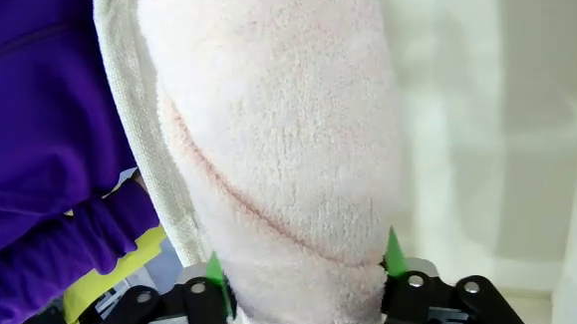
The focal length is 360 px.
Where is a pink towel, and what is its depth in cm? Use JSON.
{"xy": [277, 101], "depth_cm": 8.2}
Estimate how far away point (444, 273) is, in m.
0.262
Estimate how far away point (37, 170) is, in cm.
30.7
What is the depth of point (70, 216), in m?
0.390
